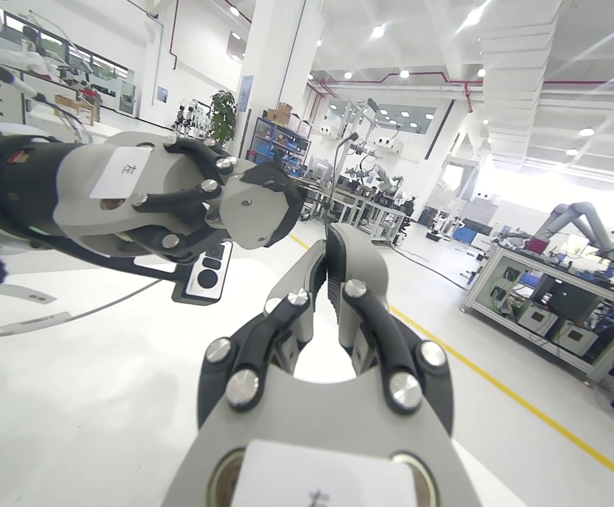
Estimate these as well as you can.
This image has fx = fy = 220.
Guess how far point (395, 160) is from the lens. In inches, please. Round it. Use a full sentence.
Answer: Relative to the camera, point (395, 160) sits at a depth of 256in.
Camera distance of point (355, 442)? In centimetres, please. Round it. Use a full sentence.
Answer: In camera coordinates, point (355, 442) has a depth of 5cm.
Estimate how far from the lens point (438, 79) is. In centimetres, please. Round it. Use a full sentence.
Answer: Point (438, 79) is at a depth of 544cm.
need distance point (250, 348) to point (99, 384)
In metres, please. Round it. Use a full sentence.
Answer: A straight line from point (250, 348) to point (99, 384) would be 0.35m long.
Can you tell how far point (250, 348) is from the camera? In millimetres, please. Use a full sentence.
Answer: From the viewpoint of this photo, point (250, 348) is 66mm away.
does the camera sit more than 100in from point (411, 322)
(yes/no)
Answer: no
